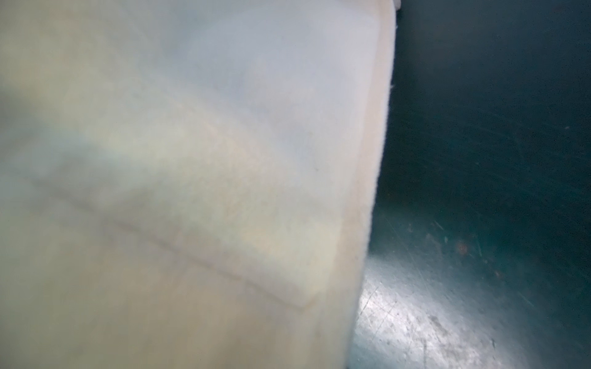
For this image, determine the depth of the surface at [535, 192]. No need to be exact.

120mm

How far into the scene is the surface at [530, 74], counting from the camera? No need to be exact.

127mm

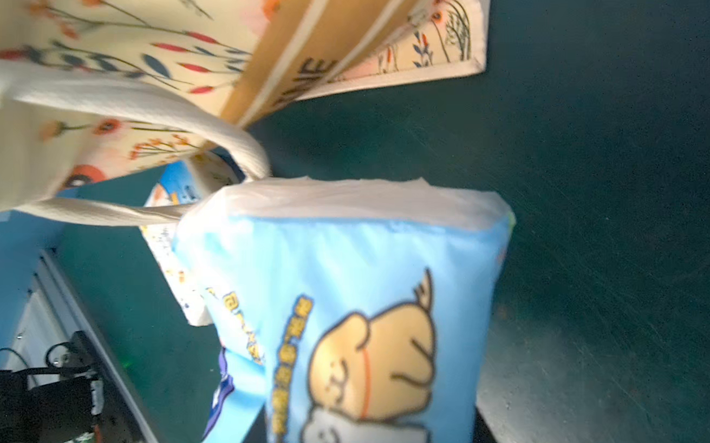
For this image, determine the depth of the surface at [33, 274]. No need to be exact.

643mm

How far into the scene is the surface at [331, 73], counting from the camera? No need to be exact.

247mm

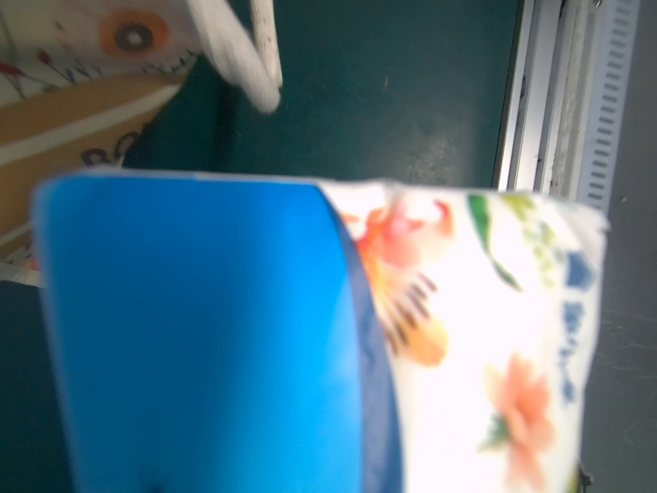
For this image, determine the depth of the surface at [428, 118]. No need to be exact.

275mm

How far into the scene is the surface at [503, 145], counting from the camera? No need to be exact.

281mm

